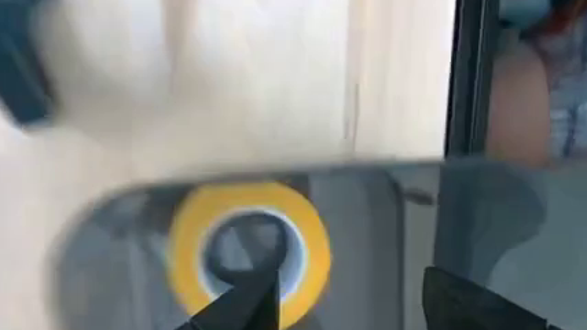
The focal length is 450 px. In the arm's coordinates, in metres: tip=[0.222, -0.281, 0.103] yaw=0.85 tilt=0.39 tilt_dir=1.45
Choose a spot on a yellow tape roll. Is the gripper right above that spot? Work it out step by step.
Yellow tape roll: pixel (217, 202)
Where the gripper would land: (265, 228)
Error right in the picture ≈ -0.022 m
Error up in the picture ≈ 0.014 m
Picture right, in the arm's axes = (cos(yaw), sin(yaw)) = (cos(0.85), sin(0.85)) = (0.660, 0.751)
Picture up, in the arm's axes = (-sin(yaw), cos(yaw)) = (-0.751, 0.660)
Move = error right × picture right + error up × picture up = -0.022 × (0.660, 0.751) + 0.014 × (-0.751, 0.660) = (-0.025, -0.007) m
Target = tip + move = (0.222, -0.281) + (-0.025, -0.007) = (0.197, -0.288) m
Distance to move = √((-0.025)² + (-0.007)²) = 0.026 m
Lined up (within 0.02 m)? 0.026 ≥ 0.02, so no
